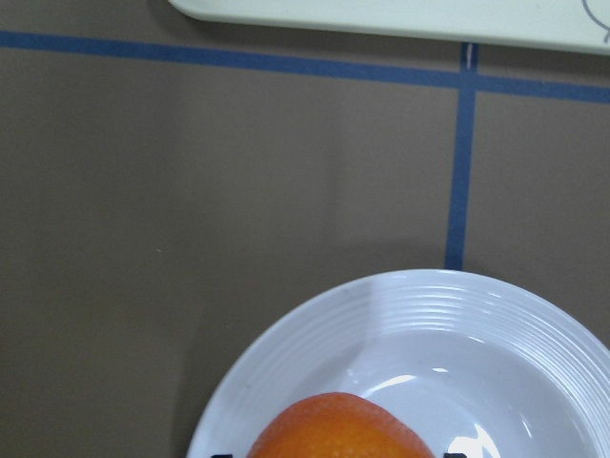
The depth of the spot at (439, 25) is two hundred fifty-four millimetres.
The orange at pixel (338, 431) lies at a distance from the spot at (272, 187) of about one hundred thirty-eight millimetres.
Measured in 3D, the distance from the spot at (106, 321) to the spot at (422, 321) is one hundred sixty-five millimetres.
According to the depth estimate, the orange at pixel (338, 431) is one hundred forty-seven millimetres from the camera.
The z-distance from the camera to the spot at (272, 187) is two hundred forty-six millimetres.
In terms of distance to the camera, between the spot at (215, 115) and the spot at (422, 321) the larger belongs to the spot at (215, 115).
